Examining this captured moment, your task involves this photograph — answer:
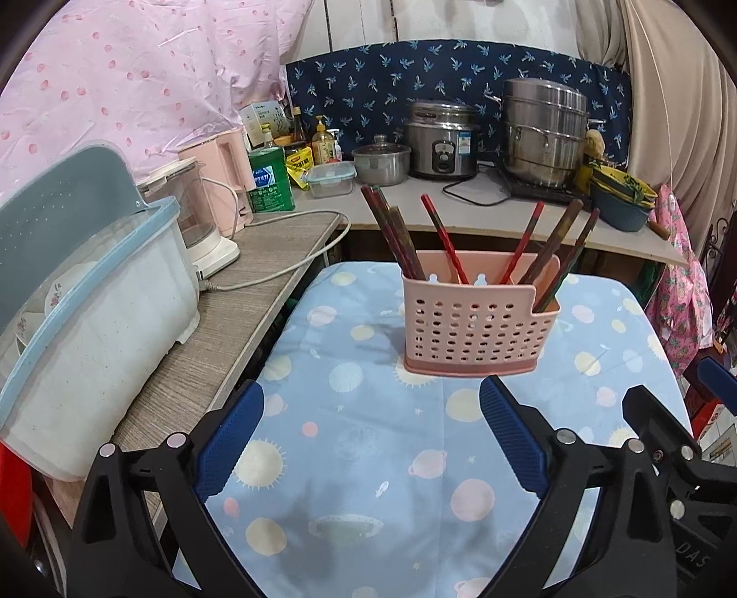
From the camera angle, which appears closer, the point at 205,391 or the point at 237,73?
the point at 205,391

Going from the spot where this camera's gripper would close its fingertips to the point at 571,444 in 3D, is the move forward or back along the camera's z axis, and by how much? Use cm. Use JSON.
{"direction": "back", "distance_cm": 7.1}

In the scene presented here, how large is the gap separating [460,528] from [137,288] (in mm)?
422

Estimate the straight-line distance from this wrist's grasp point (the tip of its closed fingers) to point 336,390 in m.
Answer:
0.236

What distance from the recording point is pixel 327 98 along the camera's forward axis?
0.950m

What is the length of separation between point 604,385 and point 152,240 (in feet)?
1.978

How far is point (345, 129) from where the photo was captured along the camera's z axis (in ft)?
3.458

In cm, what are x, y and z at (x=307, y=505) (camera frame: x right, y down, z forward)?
(-6.5, 21.8, 23.4)

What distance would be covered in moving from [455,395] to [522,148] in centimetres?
70.8

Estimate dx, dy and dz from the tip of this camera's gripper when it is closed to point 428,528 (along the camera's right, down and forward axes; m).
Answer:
(0.058, 0.191, 0.075)

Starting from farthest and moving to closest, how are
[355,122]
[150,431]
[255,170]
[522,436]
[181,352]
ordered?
[355,122] → [255,170] → [181,352] → [150,431] → [522,436]

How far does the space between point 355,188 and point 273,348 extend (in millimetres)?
590

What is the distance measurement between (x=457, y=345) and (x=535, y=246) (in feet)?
1.435

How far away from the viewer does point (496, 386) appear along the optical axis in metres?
0.099

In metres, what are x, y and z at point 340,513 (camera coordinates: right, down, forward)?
(-0.030, 0.219, 0.227)

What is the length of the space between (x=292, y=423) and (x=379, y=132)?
111.7cm

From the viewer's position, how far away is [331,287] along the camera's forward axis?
51.7cm

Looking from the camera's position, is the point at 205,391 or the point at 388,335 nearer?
the point at 205,391

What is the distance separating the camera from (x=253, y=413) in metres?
0.099

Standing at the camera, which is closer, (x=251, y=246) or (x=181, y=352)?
(x=181, y=352)

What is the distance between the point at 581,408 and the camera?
0.267m

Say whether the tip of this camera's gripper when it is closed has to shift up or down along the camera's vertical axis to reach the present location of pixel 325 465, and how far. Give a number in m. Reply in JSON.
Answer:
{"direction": "down", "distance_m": 0.149}

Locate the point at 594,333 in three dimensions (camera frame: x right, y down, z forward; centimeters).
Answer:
(36.6, 5.7, 35.2)

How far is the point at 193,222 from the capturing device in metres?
0.520

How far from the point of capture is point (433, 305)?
283 mm

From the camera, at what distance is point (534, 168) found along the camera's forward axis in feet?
2.123

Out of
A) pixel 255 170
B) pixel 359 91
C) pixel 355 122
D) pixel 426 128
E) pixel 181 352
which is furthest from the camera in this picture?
pixel 355 122
